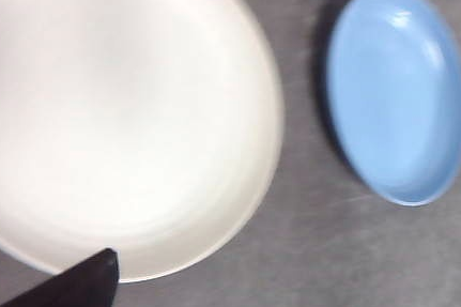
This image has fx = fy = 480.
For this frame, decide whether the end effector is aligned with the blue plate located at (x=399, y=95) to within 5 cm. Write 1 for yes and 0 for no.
0
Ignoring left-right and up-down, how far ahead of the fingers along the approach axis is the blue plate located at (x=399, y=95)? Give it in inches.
13.5 in
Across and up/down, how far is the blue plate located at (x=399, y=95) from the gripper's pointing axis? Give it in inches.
Right 3.7 in and down 1.9 in
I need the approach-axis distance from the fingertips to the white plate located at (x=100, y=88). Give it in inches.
6.8 in
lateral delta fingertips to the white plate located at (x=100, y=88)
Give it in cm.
Left 11.8 cm
